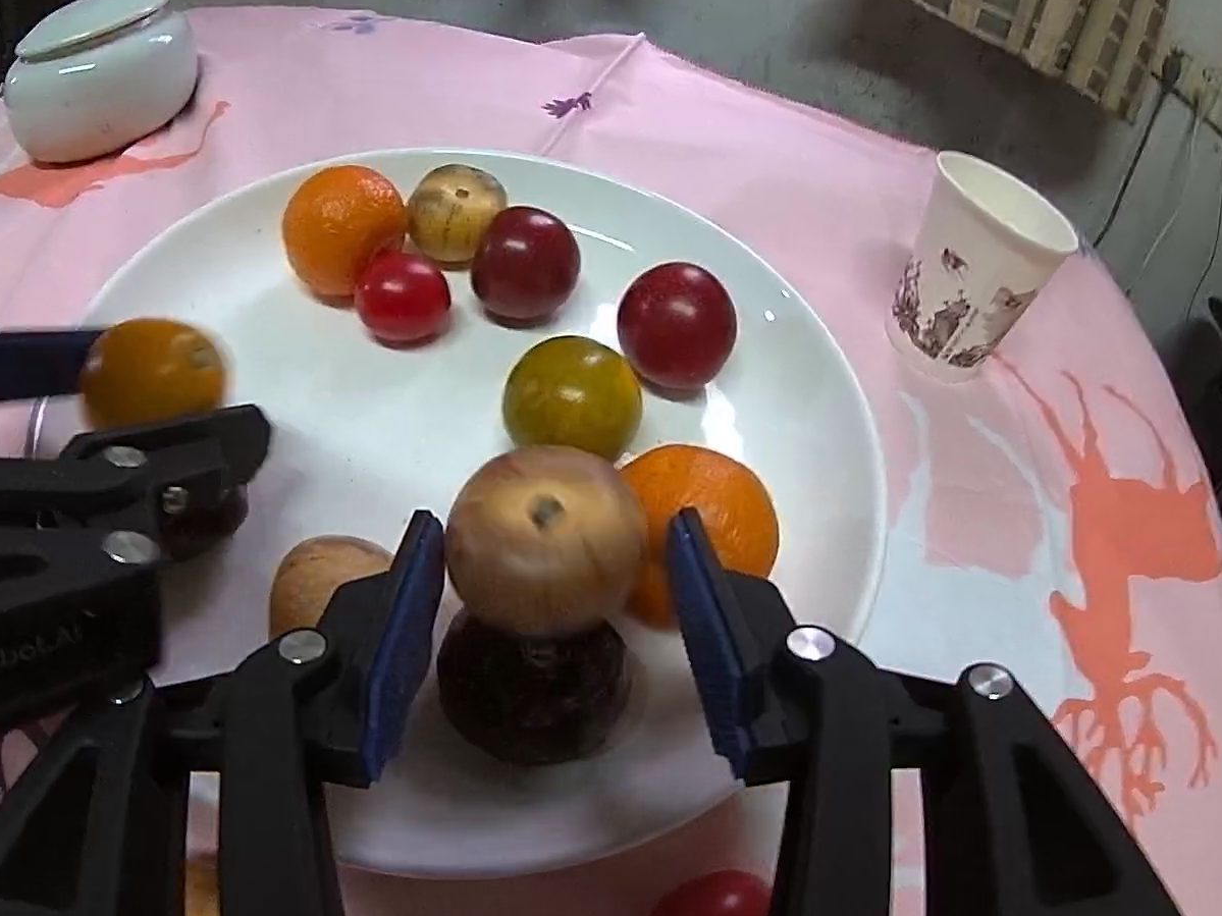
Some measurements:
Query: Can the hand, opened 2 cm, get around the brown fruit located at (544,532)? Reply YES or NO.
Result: NO
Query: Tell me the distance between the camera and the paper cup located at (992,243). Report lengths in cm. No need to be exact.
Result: 19 cm
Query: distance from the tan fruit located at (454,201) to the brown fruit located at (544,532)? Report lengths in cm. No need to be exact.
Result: 16 cm
